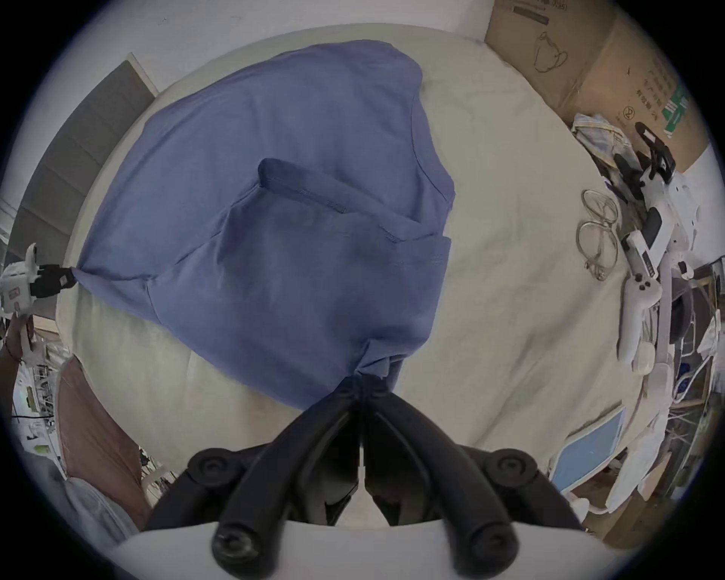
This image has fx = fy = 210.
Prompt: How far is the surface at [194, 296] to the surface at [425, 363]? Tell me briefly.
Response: About 17.9 cm apart.

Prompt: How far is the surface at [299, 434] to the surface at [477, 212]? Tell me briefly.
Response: About 18.2 cm apart.

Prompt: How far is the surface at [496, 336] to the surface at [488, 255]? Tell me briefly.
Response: About 5.9 cm apart.

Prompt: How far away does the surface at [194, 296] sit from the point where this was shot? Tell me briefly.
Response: Looks like 13.7 cm.

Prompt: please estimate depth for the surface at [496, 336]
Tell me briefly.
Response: Looks like 12.9 cm.

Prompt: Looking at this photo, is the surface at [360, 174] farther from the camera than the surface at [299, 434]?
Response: Yes.

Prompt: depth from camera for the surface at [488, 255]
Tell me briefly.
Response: Maybe 14.1 cm.

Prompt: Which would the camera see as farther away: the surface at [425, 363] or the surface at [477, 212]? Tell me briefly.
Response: The surface at [477, 212] is farther.

